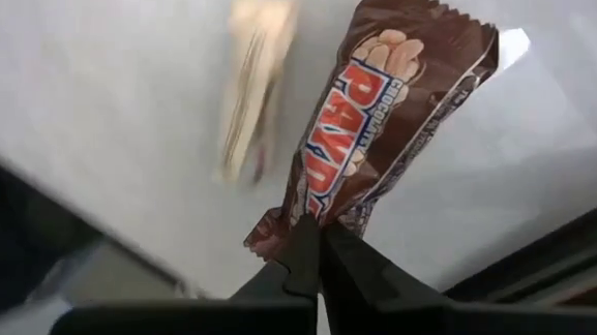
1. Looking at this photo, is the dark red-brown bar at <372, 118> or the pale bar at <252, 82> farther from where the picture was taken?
pale bar
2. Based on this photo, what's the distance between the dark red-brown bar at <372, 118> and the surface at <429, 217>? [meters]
0.094
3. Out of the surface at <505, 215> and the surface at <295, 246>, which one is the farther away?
surface at <505, 215>
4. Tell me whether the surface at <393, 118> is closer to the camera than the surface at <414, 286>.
nope
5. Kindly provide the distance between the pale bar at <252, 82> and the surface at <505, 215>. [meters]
0.133
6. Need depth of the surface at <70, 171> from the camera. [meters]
0.179
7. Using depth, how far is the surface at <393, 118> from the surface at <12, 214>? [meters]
0.231
